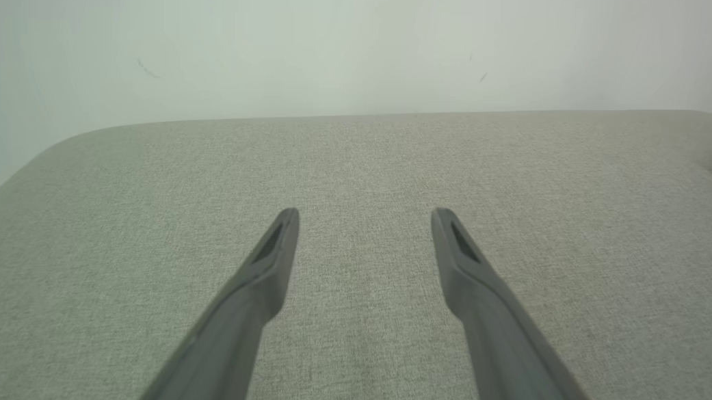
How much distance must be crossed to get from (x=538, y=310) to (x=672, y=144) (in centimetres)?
36.2

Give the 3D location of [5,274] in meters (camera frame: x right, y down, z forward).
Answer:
(-0.252, 0.054, 0.235)

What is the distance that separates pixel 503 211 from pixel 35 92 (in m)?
0.708

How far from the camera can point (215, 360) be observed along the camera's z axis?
0.208ft

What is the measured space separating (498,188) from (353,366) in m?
0.200

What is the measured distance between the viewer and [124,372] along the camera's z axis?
18.5cm

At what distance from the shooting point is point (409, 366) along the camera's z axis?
0.191 metres

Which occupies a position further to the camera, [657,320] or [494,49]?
[494,49]

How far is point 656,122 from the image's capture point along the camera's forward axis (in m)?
0.470

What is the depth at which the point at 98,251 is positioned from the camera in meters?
0.246

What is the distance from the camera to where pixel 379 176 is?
0.313 metres

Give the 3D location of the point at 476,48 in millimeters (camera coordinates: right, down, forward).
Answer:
(210, -264, 570)

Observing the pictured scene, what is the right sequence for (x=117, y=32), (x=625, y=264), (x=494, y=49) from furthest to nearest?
(x=494, y=49) > (x=117, y=32) > (x=625, y=264)

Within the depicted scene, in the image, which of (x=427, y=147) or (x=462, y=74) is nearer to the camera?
(x=427, y=147)

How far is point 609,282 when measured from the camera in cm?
23.2

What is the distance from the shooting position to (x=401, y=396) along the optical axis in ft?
0.593

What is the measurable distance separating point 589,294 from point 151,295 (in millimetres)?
289

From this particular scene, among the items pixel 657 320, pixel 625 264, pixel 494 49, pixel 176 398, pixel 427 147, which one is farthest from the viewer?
pixel 494 49

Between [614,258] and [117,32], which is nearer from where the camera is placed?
[614,258]

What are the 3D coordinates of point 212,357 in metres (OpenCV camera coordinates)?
(-0.027, 0.029, 0.064)

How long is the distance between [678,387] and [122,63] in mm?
718

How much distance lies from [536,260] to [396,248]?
4.01 inches

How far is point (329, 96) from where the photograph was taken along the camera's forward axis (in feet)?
1.927
